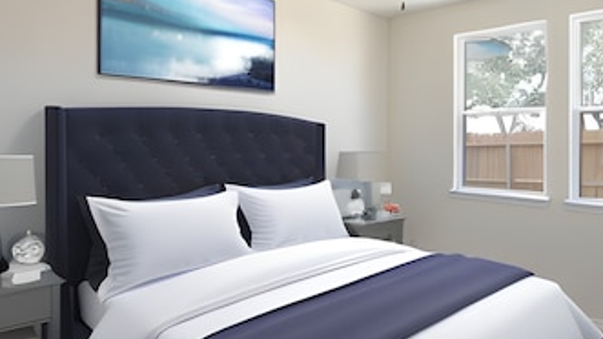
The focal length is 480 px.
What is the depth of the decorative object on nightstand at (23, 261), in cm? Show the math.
Opposite edges: (28, 230), (28, 283)
True span: about 26.5 cm
Span in the image = 283 - 230 = 53 px
Distance from the camera = focal length * true span / span in the image = 480 * 26.5 / 53 = 240.0 cm
